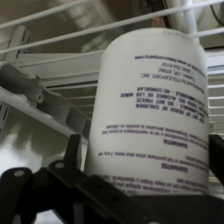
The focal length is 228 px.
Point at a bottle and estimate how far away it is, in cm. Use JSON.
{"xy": [152, 102], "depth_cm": 12.6}
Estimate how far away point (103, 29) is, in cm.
16.4
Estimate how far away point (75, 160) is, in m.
0.127
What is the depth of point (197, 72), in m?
0.142
